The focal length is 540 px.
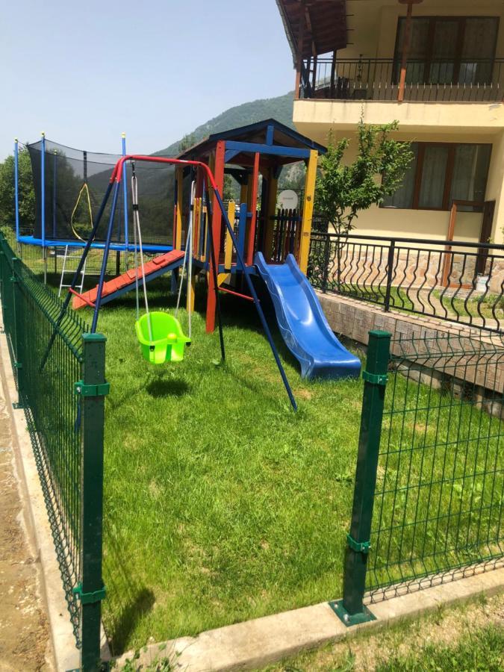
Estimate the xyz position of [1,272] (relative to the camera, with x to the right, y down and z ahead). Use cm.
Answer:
(-381, -96, 818)

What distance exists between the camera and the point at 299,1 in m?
12.8

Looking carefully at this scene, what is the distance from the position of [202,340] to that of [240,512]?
4587 millimetres

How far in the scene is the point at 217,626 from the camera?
2.56 m

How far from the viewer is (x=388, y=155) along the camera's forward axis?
32.3 ft

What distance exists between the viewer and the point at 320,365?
20.7ft

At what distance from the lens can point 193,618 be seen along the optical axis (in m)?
2.58

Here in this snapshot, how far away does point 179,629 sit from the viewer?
8.20 feet

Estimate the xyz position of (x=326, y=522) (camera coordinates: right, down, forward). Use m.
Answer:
(0.48, 1.21, 3.49)

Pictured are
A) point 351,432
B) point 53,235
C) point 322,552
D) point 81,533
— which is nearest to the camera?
point 81,533

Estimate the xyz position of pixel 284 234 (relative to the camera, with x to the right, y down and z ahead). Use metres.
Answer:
(0.62, -1.92, 10.20)

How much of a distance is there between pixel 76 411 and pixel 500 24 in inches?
577

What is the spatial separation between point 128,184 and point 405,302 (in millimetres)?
7799

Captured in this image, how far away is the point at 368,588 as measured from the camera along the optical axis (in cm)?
283

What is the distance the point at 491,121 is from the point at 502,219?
2210 mm

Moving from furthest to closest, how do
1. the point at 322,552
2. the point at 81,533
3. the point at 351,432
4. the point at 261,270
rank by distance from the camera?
the point at 261,270
the point at 351,432
the point at 322,552
the point at 81,533

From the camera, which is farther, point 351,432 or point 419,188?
point 419,188

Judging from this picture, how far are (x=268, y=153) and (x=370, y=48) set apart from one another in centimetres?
902

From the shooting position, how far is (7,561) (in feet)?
10.1

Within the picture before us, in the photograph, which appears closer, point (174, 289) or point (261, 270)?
point (261, 270)

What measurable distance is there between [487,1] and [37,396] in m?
14.0

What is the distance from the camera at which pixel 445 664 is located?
242cm

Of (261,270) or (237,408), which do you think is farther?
(261,270)
